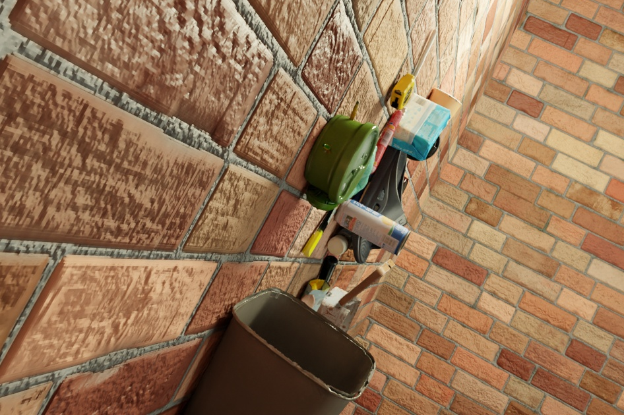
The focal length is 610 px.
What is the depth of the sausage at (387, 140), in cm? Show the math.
Edge pixels: (400, 109), (371, 173)
Physical size across the view ≈ 13.0 cm
Apparent size = √((400 - 371)² + (173 - 109)²) = 70 px
Depth = focal length · physical size / apparent size = 610 · 13.0 / 70 = 113.3 cm
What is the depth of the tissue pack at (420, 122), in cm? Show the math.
Edge pixels: (433, 101), (406, 154)
Physical size across the view ≈ 11.8 cm
Apparent size = √((433 - 406)² + (154 - 101)²) = 59 px
Depth = focal length · physical size / apparent size = 610 · 11.8 / 59 = 122.0 cm
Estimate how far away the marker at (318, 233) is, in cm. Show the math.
Edge pixels: (333, 209), (304, 256)
Physical size across the view ≈ 9.1 cm
Apparent size = √((333 - 304)² + (256 - 209)²) = 55 px
Depth = focal length · physical size / apparent size = 610 · 9.1 / 55 = 100.9 cm
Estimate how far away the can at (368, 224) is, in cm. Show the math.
Edge pixels: (338, 208), (405, 243)
Physical size across the view ≈ 13.9 cm
Apparent size = √((405 - 338)² + (243 - 208)²) = 76 px
Depth = focal length · physical size / apparent size = 610 · 13.9 / 76 = 111.6 cm
